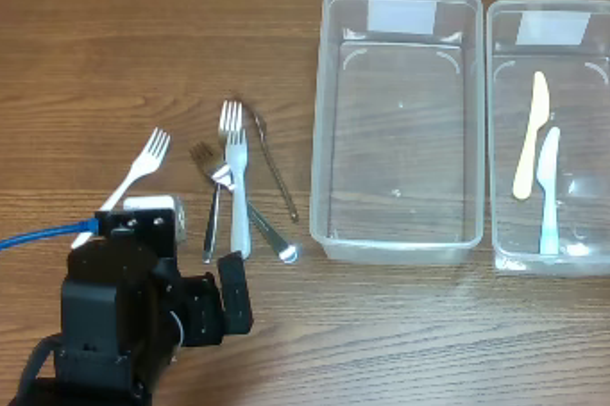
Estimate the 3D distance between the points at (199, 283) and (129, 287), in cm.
11.6
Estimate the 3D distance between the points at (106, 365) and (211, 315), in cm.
13.3
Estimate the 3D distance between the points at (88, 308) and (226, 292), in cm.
16.6
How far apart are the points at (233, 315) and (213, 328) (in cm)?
2.3
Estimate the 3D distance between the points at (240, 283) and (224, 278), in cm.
1.4
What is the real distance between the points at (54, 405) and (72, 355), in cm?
3.9
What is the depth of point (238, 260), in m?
0.677
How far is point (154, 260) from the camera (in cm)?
55.6
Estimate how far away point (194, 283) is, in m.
0.656
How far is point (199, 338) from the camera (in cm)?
67.8
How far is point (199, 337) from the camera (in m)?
0.677
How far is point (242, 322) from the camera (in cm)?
69.4
